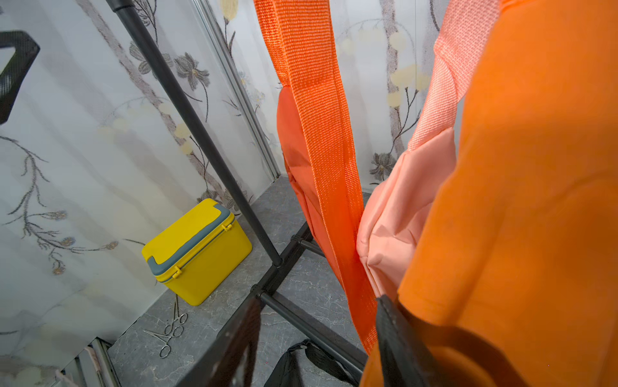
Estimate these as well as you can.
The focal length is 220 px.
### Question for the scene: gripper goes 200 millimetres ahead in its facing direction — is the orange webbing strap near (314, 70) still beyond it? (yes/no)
No.

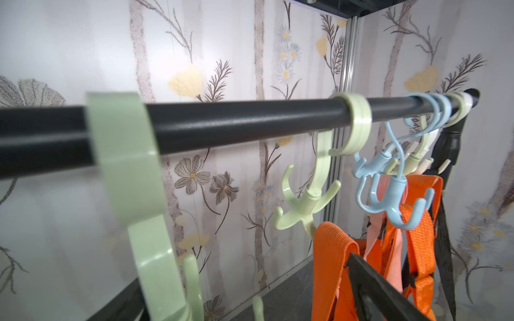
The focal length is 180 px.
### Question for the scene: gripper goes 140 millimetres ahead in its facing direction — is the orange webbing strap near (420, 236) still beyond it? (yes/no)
No.

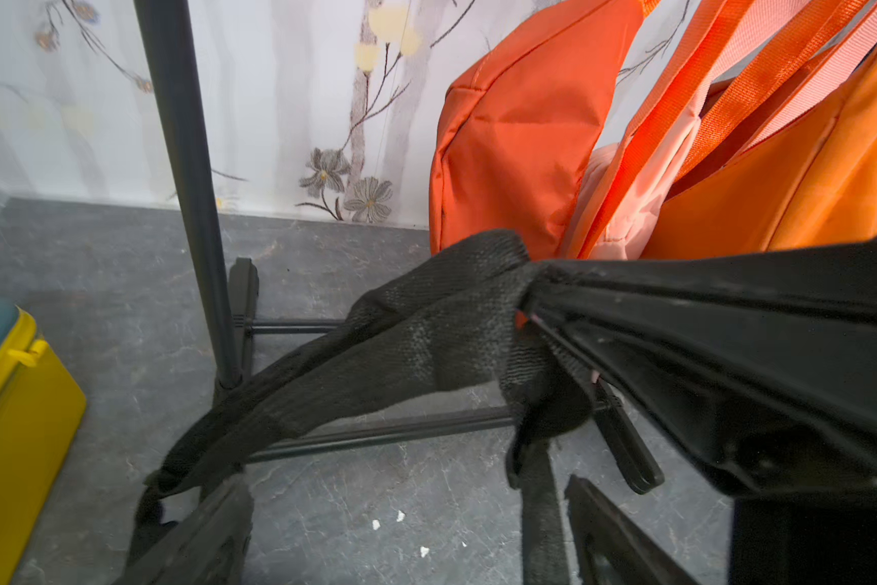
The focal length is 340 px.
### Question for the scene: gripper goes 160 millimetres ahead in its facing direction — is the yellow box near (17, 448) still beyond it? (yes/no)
No.

